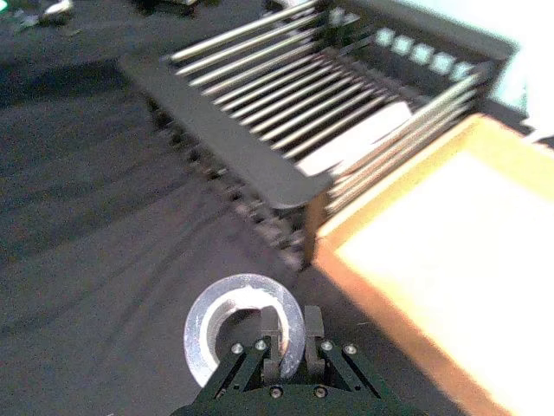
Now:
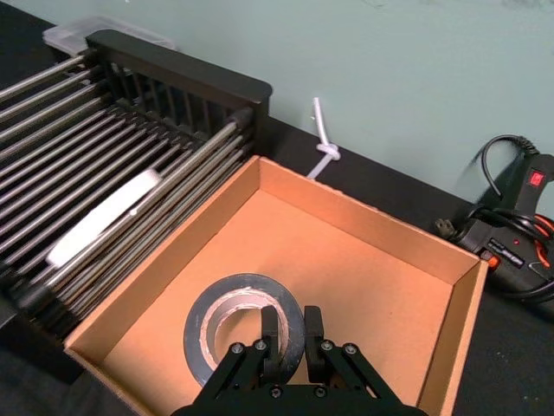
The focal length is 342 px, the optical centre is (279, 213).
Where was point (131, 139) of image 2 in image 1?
[337, 84]
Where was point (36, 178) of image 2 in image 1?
[259, 104]
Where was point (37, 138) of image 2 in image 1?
[261, 71]
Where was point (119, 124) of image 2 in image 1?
[326, 70]
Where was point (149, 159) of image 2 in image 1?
[354, 105]
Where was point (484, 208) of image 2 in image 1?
out of view
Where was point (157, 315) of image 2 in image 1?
[369, 237]
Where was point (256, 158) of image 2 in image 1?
[479, 116]
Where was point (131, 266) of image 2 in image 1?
[366, 186]
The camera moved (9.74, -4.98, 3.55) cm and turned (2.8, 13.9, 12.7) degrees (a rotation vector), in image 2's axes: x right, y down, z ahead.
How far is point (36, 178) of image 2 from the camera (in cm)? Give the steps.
Same point in image 1: (259, 104)
Lens distortion: small
With the camera's turn undone = (259, 104) rotated by (-2.8, -13.9, -12.7) degrees = (151, 134)
Shift in x = 151 - 36 = 115 px
Pixels from centre = 151 - 279 = -128 px
Depth = (focal length * move right - pixels from centre * move ahead) / shift = (342 * 9.74 - (-128) * 3.55) / 115 = (3331.08 - (-454.4)) / 115 = 3785.48 / 115 = 32.9 cm
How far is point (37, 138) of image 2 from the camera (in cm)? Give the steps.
Same point in image 1: (261, 71)
Lens distortion: small
With the camera's turn undone = (261, 71) rotated by (-2.8, -13.9, -12.7) degrees = (146, 100)
Shift in x = 146 - 37 = 109 px
Pixels from centre = 146 - 279 = -133 px
Depth = (focal length * move right - pixels from centre * move ahead) / shift = (342 * 9.74 - (-133) * 3.55) / 109 = (3331.08 - (-472.15)) / 109 = 3803.23 / 109 = 34.9 cm
